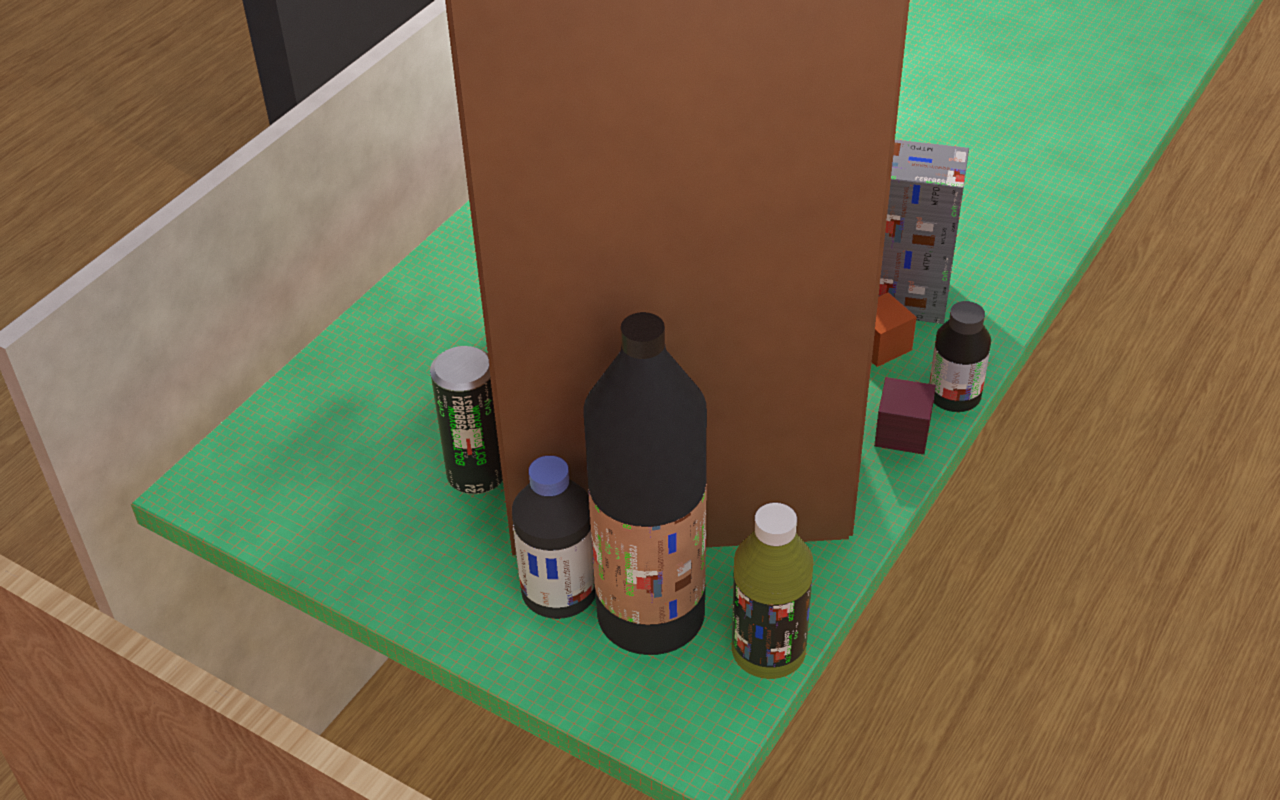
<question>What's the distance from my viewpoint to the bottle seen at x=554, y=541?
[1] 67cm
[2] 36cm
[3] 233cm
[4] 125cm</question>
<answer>4</answer>
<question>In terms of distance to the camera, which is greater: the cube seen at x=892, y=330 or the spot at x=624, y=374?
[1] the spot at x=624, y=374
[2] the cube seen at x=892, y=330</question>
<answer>2</answer>
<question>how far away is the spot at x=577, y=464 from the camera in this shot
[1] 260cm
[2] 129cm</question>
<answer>2</answer>
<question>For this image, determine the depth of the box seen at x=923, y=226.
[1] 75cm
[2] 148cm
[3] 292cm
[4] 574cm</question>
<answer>2</answer>
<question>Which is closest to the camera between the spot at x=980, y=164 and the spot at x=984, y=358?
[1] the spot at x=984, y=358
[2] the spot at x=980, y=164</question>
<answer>1</answer>
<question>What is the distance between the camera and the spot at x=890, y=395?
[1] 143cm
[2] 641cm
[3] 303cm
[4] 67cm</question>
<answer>1</answer>
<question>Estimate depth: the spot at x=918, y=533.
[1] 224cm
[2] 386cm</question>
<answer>1</answer>
